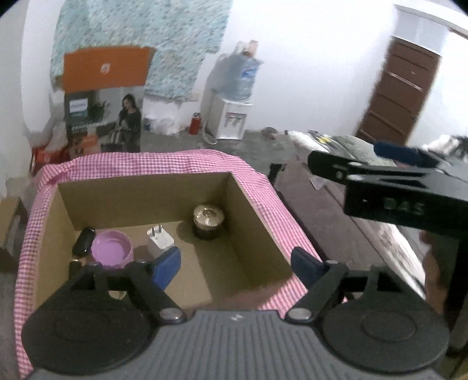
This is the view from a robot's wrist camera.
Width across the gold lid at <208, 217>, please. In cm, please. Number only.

5.6

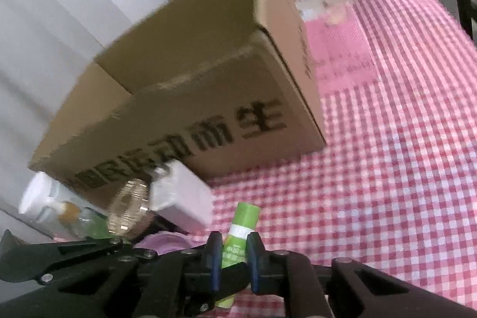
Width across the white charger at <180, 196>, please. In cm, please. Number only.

5.6

